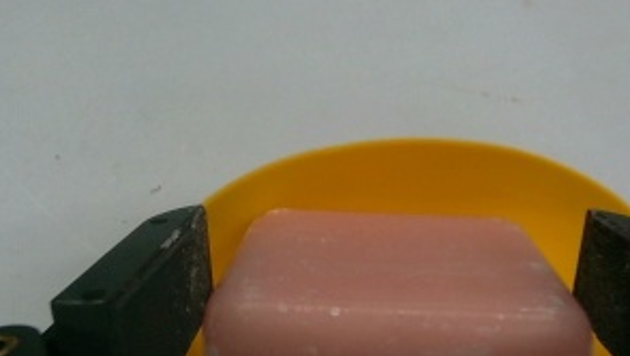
Say whether the point at x=168, y=260 sits closer to the lens than the point at x=88, y=254 does. True or false?
Answer:
True
Say whether the point at x=609, y=112 sits closer to the lens than the point at x=436, y=211 does. True or false?
Answer:
False
Say whether the point at x=277, y=333 sits closer to the lens than the point at x=241, y=71 does. True or false?
Answer:
True
What is the distance between the camera and the point at x=425, y=67? Roughly is fine.
Answer:
Approx. 22 cm
From the point at x=277, y=333, how far is the point at x=241, y=71? Roughly is fine.
Answer:
Approx. 16 cm
